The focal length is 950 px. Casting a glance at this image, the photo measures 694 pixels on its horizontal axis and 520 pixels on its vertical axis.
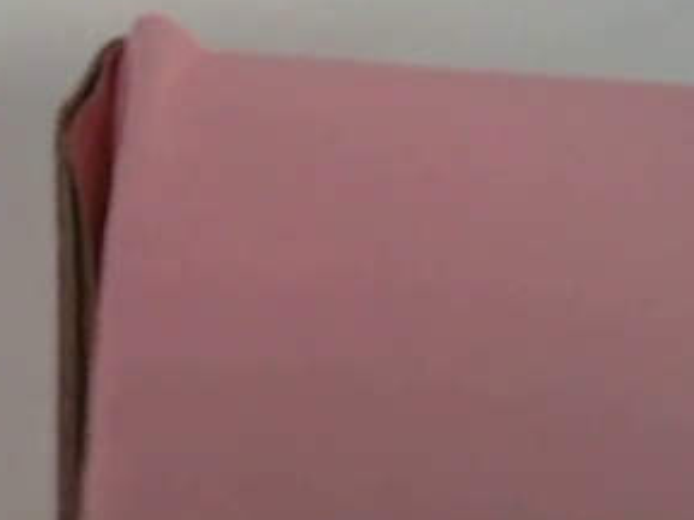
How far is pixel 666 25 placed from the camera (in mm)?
415

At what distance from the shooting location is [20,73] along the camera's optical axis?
257 millimetres

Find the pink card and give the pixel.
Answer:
(492, 473)

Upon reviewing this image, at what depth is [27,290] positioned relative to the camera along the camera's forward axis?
9.08 inches

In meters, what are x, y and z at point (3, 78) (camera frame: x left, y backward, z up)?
(0.096, -0.253, 0.051)

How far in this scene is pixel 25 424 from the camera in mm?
216

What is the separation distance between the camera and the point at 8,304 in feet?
0.743

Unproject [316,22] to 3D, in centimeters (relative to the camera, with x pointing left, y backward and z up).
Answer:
(1.1, -32.1, 7.9)

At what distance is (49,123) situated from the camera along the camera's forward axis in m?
0.254

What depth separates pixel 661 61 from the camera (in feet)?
1.321

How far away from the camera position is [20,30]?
0.862 ft
